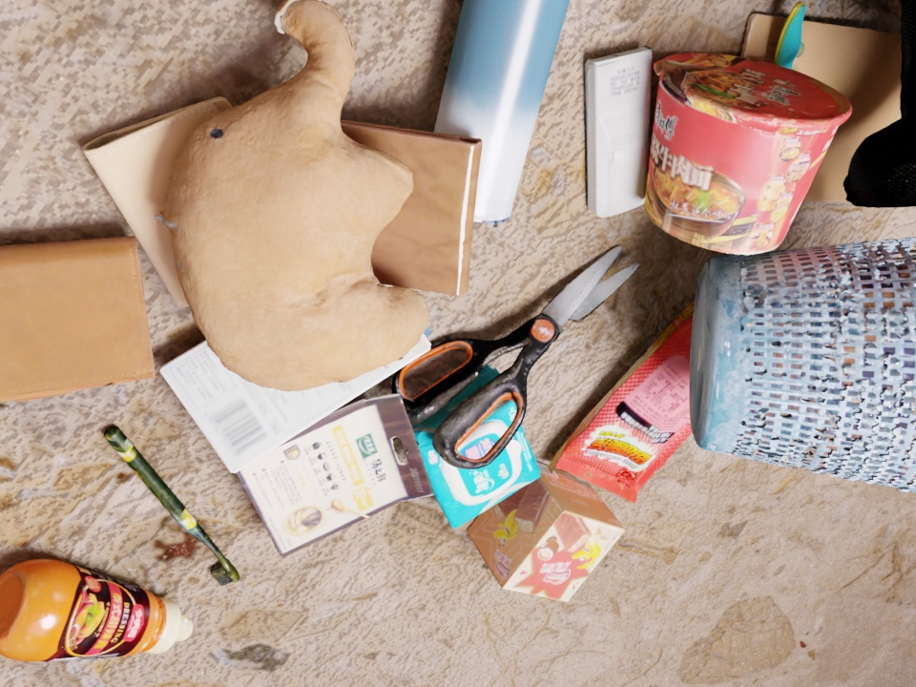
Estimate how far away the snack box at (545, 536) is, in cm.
81.5
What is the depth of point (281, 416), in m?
0.574
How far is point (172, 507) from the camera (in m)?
0.635
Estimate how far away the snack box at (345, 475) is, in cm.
65.9
